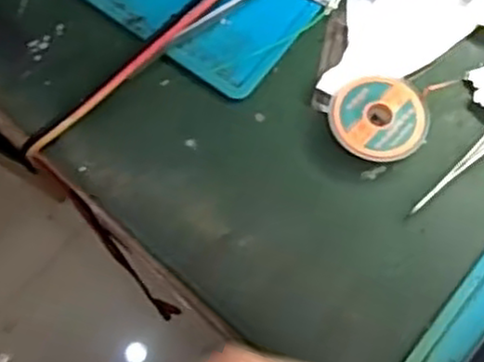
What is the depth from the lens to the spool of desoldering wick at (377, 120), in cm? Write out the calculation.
Opposite edges: (327, 120), (428, 120)
True span across the line of sight ~ 4.7 cm
Span in pixels = 428 - 327 = 101 px
Focal length ~ 740 px
Depth = focal length * true span / span in pixels = 740 * 4.7 / 101 = 34.4 cm
